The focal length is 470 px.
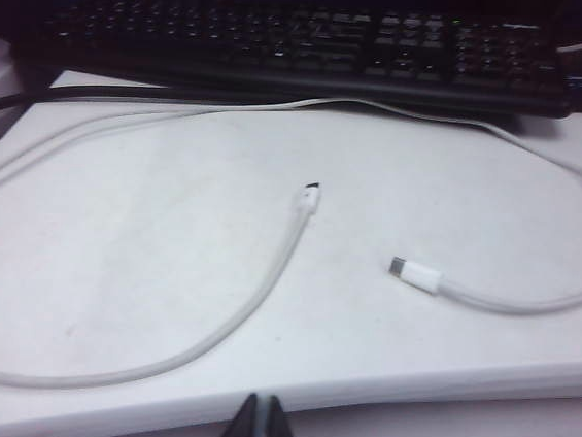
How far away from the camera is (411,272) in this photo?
0.220 metres

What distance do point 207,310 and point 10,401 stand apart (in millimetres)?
75

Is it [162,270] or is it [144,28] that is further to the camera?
[144,28]

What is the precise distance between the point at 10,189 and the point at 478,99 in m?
0.299

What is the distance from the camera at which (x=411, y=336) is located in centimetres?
19.3

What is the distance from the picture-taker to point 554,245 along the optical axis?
0.239m

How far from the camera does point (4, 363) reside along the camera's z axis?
0.180m

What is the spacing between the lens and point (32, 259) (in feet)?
0.730

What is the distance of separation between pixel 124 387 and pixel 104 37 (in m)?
0.315

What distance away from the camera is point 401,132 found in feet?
1.088

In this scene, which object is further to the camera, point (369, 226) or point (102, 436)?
point (369, 226)

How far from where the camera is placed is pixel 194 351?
0.185 m

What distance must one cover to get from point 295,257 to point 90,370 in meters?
0.099

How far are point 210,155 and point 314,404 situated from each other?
0.576ft

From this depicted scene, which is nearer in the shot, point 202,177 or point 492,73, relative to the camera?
point 202,177

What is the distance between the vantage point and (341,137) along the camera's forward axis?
323 mm

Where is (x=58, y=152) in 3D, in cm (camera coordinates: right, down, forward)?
(-14.3, -4.1, 29.5)

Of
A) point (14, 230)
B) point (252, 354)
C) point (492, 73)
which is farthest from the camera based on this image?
point (492, 73)

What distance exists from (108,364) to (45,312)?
0.040 metres

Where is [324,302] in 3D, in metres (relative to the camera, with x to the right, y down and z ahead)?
(0.015, 0.037, 0.206)

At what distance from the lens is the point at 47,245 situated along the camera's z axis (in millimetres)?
230

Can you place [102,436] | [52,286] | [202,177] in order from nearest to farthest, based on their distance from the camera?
1. [102,436]
2. [52,286]
3. [202,177]

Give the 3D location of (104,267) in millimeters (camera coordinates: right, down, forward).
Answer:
(-86, 22, 220)
